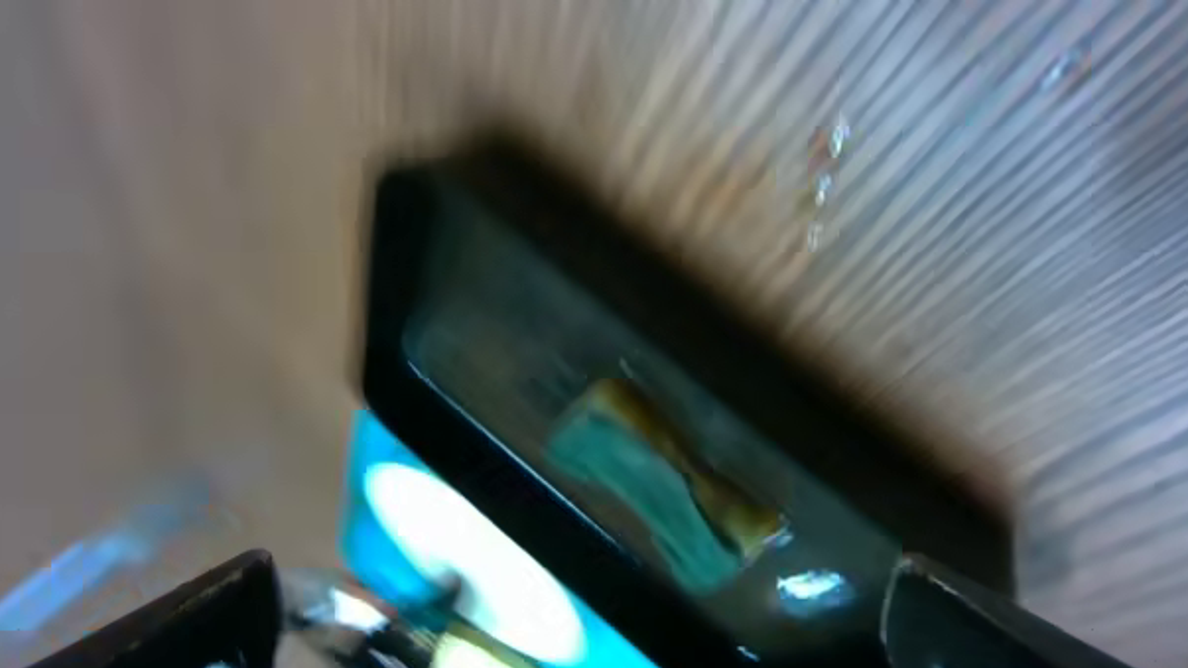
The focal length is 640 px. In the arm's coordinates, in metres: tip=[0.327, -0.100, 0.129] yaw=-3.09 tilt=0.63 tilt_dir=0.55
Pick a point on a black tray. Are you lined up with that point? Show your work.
Black tray: at (395, 276)
Where the gripper would land if it went straight down: (842, 211)
Offset right in the picture ≈ -0.175 m
Offset up in the picture ≈ -0.075 m
Picture right, in the arm's axes = (cos(yaw), sin(yaw)) = (cos(-3.09), sin(-3.09)) = (-0.999, -0.052)
Picture up, in the arm's axes = (-sin(yaw), cos(yaw)) = (0.052, -0.999)
Move = offset right * picture right + offset up * picture up = -0.175 * (-0.999, -0.052) + (-0.075) * (0.052, -0.999) = (0.171, 0.084) m
Goal = tip + move = (0.327, -0.100) + (0.171, 0.084) = (0.498, -0.016) m
Length of the move = sqrt(0.171^2 + 0.084^2) = 0.191 m
Lined up (within 0.02 m)? 0.191 >= 0.02, so no
